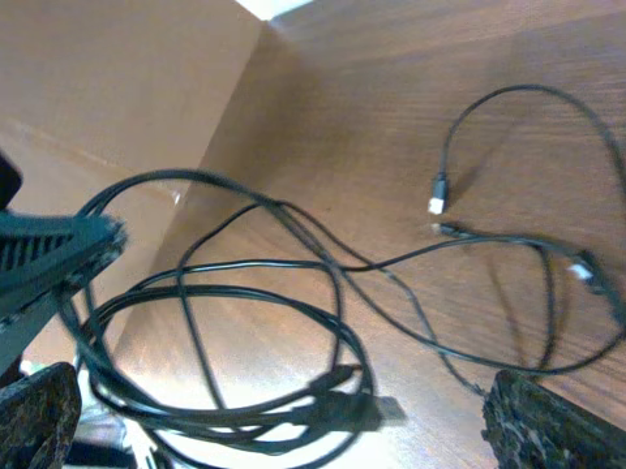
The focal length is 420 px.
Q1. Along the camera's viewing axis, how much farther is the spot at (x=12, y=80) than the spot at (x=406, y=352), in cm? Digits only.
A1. 31.8

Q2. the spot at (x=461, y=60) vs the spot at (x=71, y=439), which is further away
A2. spot at (x=461, y=60)

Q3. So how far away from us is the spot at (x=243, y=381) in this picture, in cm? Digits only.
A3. 49.2

